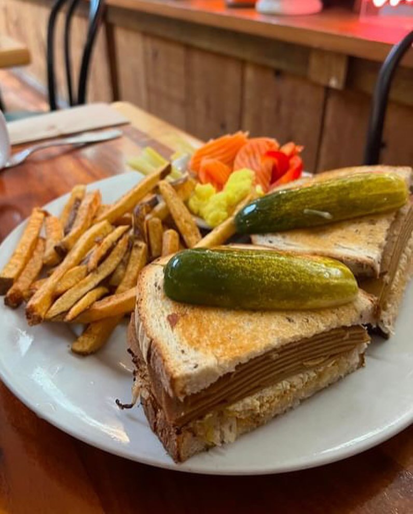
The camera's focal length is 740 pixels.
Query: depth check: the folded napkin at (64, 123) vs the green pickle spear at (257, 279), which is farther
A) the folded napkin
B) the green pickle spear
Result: A
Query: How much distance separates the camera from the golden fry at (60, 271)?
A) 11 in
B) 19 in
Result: B
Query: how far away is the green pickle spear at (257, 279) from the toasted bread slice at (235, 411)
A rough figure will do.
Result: 3 in
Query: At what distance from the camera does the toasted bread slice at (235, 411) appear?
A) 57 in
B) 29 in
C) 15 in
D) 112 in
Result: C
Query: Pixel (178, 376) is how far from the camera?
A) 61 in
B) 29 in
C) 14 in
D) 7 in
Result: C
